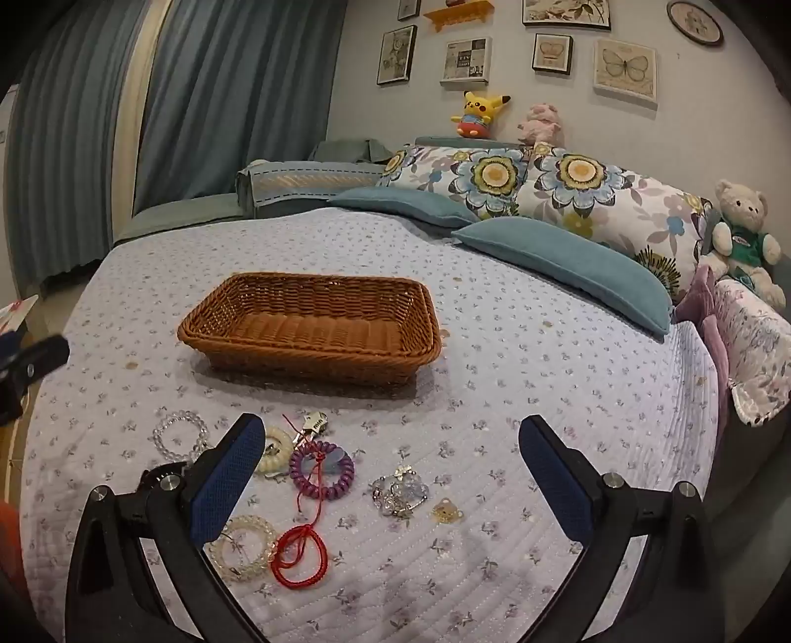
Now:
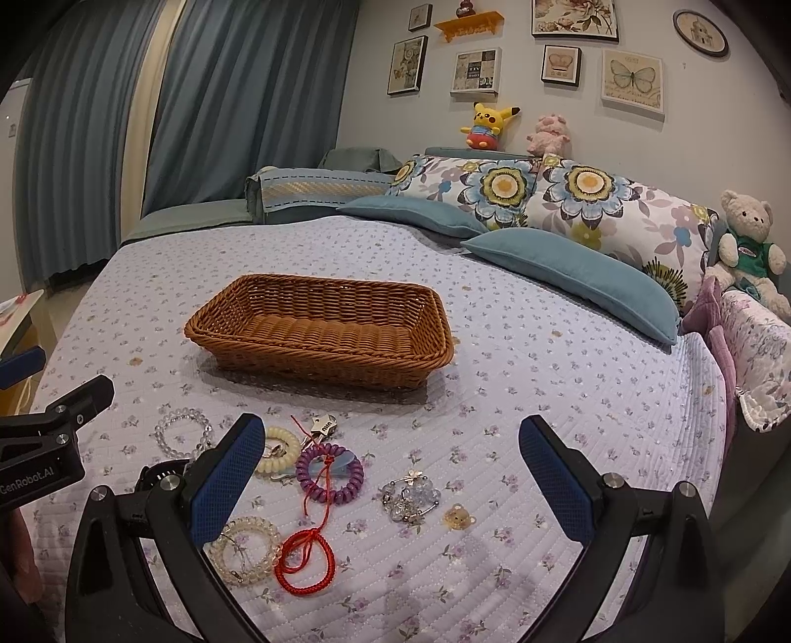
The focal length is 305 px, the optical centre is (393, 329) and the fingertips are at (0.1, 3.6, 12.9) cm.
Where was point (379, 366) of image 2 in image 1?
[368, 364]
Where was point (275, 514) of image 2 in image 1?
[270, 511]
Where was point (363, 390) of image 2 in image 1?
[353, 386]
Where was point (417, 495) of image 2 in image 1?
[406, 490]
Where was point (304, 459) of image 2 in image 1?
[297, 457]
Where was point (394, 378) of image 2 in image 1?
[383, 374]
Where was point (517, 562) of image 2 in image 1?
[504, 555]
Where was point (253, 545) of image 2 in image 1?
[250, 542]
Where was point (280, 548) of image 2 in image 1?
[275, 544]
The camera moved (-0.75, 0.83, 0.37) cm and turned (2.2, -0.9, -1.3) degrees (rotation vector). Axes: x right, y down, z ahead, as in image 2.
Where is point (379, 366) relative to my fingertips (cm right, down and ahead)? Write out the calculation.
Match in image 1: (368, 364)
Lens distortion: small
Without the rotation = (368, 364) rotated by (-2.2, 0.9, 1.3) degrees = (372, 375)
Parallax in y = 375 − 366 = 9 px, too small to triangulate
Depth by eye ≈ 26.7 cm
Right of the camera = (x − centre x) × depth ÷ focal length = (379 − 393) × 26.7 ÷ 305 = -1.2 cm
Down from the camera = (y − centre y) × depth ÷ focal length = (366 − 329) × 26.7 ÷ 305 = 3.2 cm
Offset = (right, down, depth) − fingertips = (-1.2, 3.2, 26.7) − (0.1, 3.6, 12.9) = (-1.3, -0.4, 13.8) cm
Would closing now pinch that exact spot? no
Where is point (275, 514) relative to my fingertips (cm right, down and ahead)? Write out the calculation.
Match in image 1: (270, 511)
Lens distortion: too large to triangulate
Depth by eye ≈ 17.2 cm
Right of the camera ≈ -8.3 cm
Down from the camera ≈ 12.9 cm
Offset = (right, down, depth) − fingertips = (-8.3, 12.9, 17.2) − (0.1, 3.6, 12.9) = (-8.4, 9.3, 4.3) cm
Would closing now pinch that exact spot? no
